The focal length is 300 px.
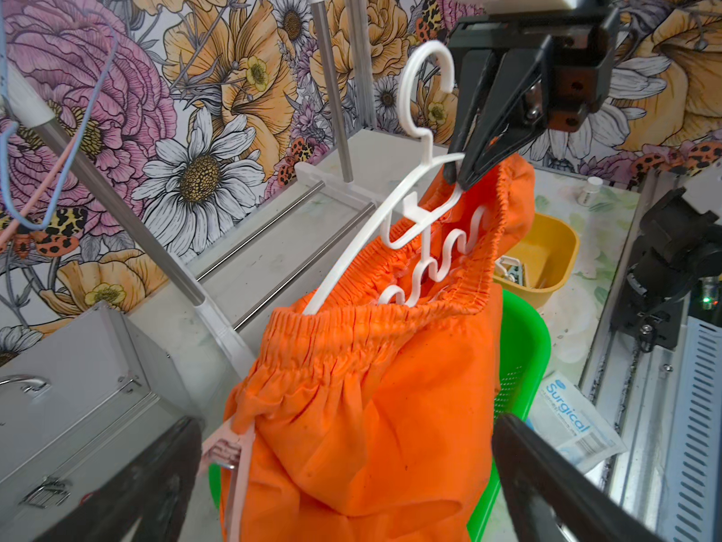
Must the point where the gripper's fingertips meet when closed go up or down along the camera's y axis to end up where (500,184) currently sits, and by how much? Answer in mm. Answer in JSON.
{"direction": "up", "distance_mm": 109}

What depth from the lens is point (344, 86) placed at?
0.885m

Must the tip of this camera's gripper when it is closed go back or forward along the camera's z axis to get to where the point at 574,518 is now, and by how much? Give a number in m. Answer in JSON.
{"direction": "back", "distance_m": 0.029}

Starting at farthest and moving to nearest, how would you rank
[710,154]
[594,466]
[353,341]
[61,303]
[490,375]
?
[710,154] → [61,303] → [594,466] → [490,375] → [353,341]

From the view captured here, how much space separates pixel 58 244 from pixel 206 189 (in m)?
0.270

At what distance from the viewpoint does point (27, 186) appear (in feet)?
1.454

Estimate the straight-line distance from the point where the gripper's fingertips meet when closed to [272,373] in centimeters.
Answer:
7.5

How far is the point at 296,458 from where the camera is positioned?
166 mm

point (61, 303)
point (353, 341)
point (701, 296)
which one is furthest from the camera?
point (61, 303)

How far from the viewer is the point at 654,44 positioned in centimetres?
53.8

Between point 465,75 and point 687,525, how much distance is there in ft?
1.515

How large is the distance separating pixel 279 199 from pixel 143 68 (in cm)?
35.7

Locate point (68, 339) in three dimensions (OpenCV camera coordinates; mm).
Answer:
(-367, 81, 369)

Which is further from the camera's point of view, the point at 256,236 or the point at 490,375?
the point at 256,236

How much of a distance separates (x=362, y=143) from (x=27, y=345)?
0.845 metres

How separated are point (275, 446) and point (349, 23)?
972 mm

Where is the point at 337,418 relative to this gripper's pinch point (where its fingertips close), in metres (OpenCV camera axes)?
(-0.011, 0.031, 0.080)

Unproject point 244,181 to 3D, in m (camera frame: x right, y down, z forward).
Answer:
(-0.289, -0.206, 0.734)

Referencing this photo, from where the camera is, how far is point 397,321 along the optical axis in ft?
0.623

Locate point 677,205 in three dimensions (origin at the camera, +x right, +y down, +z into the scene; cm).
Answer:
(38.9, -7.5, 38.5)

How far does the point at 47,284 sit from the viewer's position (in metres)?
0.505

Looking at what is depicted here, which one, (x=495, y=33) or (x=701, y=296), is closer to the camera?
(x=495, y=33)

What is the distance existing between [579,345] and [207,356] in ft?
1.911

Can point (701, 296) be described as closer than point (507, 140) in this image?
No

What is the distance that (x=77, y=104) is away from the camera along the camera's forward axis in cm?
45.4

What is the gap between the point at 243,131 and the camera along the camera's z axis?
2.256 feet

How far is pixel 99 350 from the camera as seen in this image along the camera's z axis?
0.353m
